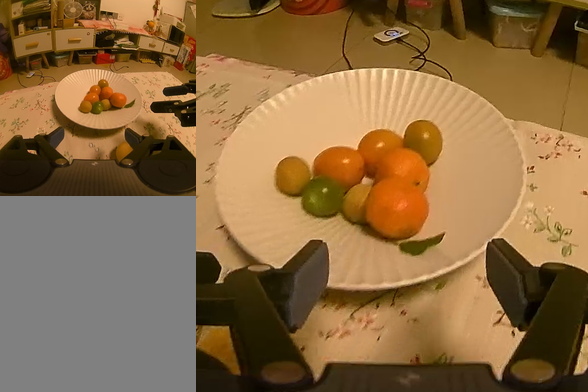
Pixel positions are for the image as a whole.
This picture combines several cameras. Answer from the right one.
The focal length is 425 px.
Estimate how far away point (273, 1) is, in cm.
140.3
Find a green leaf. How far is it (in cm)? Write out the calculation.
Pixel: (422, 246)
Edges: (400, 250), (441, 241)
Span in pixels = √((441 − 400)² + (250 − 241)²) = 42 px
Real span ≈ 2.5 cm
Depth = focal length × real span ÷ span in pixels = 425 × 2.5 ÷ 42 = 25.3 cm
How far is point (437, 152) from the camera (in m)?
0.309
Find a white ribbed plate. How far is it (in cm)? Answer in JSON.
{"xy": [274, 140], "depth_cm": 31.8}
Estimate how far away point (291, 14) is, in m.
1.360
